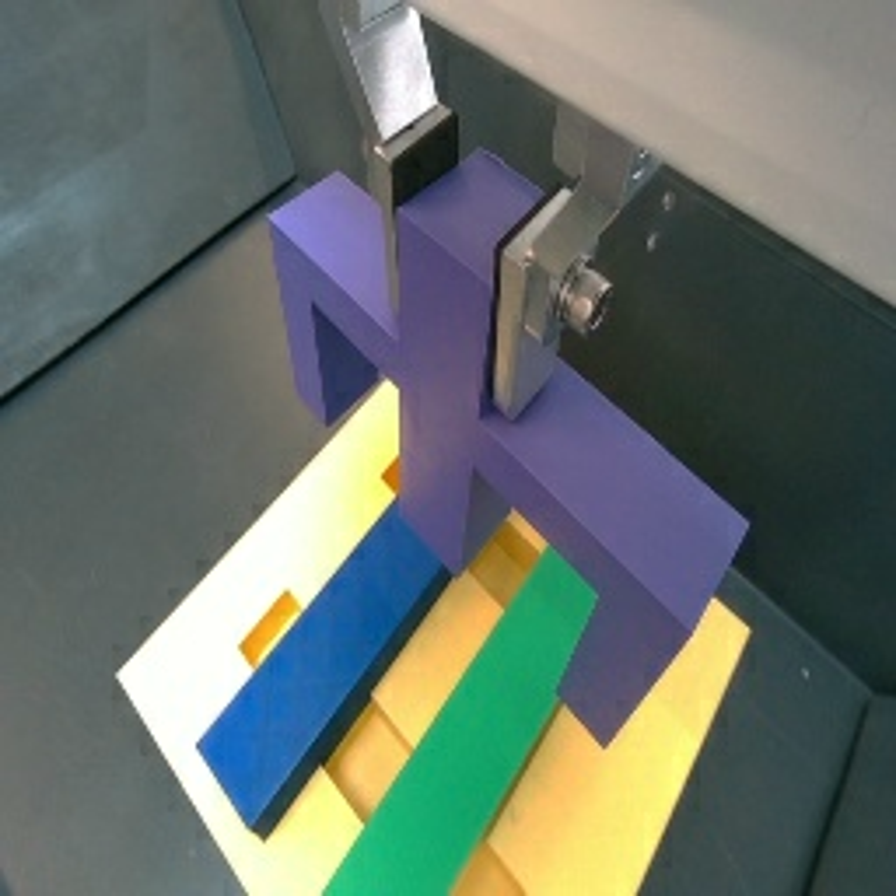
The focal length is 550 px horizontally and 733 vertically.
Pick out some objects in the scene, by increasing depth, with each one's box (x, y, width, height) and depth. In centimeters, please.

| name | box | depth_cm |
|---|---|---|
| green block | [326, 550, 269, 346] | 22.0 |
| blue block | [200, 504, 248, 332] | 23.7 |
| yellow board | [119, 385, 630, 511] | 24.5 |

